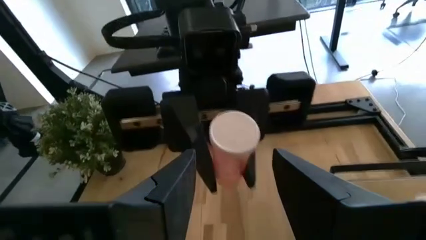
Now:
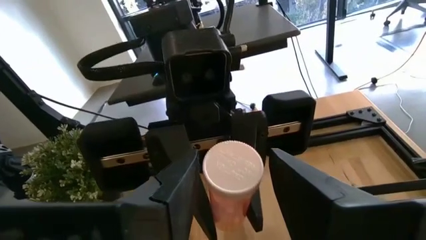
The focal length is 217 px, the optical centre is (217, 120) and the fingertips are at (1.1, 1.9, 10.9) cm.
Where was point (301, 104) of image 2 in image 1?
[302, 84]
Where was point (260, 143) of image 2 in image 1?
[261, 117]
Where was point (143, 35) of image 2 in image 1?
[163, 8]
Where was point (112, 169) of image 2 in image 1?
[129, 131]
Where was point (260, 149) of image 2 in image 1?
[260, 123]
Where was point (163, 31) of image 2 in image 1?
[180, 6]
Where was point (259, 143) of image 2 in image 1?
[260, 118]
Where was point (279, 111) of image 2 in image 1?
[281, 90]
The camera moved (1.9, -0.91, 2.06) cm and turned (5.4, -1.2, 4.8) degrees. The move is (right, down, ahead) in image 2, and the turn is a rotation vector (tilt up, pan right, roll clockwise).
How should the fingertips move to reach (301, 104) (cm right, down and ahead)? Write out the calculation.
Match in image 1: (302, 84)
Lens distortion: small
With the camera's turn undone = (302, 84) rotated by (-5.4, 1.2, -4.8) degrees = (304, 97)
Shift in y = 97 - 104 = -7 px, too small to triangulate
Depth by eye ≈ 17.8 cm
Right of the camera = (x - centre x) * depth / focal length = (301 - 217) * 17.8 / 217 = 6.9 cm
Down from the camera = (y - centre y) * depth / focal length = (104 - 120) * 17.8 / 217 = -1.3 cm
Offset = (right, down, depth) - fingertips = (6.9, -1.3, 17.8) - (1.1, 1.9, 10.9) = (5.8, -3.2, 6.9) cm
Between the fingers? no
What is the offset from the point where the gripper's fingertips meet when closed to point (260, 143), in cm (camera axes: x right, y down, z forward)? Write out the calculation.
Match in image 1: (261, 117)
Lens distortion: small
With the camera's turn undone = (261, 117) rotated by (-5.4, 1.2, -4.8) degrees = (266, 134)
Shift in y = 134 - 143 = -9 px, too small to triangulate
Depth by eye ≈ 16.2 cm
Right of the camera = (x - centre x) * depth / focal length = (260 - 217) * 16.2 / 217 = 3.2 cm
Down from the camera = (y - centre y) * depth / focal length = (143 - 120) * 16.2 / 217 = 1.7 cm
Offset = (right, down, depth) - fingertips = (3.2, 1.7, 16.2) - (1.1, 1.9, 10.9) = (2.1, -0.2, 5.3) cm
Between the fingers? no
